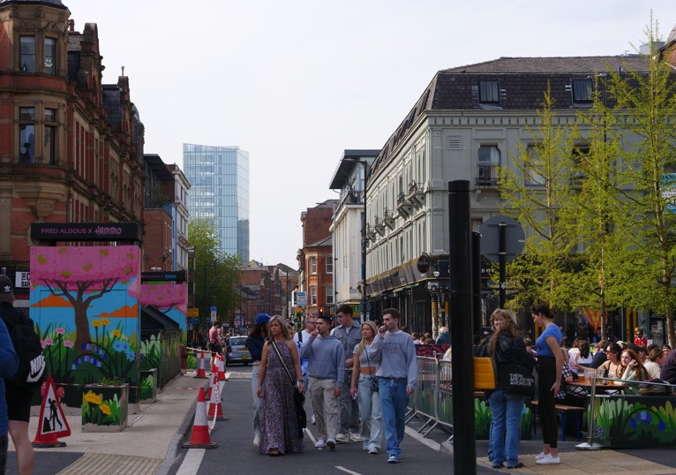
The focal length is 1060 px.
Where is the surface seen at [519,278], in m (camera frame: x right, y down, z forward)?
(6.12, 1.39, 35.66)

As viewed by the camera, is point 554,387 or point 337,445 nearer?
point 554,387

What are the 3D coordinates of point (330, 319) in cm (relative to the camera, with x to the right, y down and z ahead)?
(-11, 115, 1491)

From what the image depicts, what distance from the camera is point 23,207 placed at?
39469 millimetres

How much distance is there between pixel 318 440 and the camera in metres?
14.3

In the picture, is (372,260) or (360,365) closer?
(360,365)

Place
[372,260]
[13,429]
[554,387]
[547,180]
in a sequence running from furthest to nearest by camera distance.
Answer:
[372,260], [547,180], [554,387], [13,429]

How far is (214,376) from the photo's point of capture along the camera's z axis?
17312mm

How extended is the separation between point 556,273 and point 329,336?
70.2ft

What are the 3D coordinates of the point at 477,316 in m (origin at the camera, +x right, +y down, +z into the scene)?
(1.09, 0.61, 8.21)

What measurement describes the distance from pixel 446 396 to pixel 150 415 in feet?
19.8

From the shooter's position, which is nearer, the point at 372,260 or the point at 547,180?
the point at 547,180

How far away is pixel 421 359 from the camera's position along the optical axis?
17188 millimetres

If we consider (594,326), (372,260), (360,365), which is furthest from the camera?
(372,260)

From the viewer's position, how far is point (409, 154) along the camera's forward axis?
5566 centimetres

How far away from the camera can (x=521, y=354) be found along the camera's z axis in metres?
11.8

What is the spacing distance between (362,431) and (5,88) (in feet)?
92.9

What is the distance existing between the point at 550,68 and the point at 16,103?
2724 cm

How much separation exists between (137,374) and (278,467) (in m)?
7.37

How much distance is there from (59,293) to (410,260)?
124 ft

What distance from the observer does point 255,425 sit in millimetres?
14250

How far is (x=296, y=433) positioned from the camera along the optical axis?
13531mm

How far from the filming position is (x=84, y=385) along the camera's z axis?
55.8ft
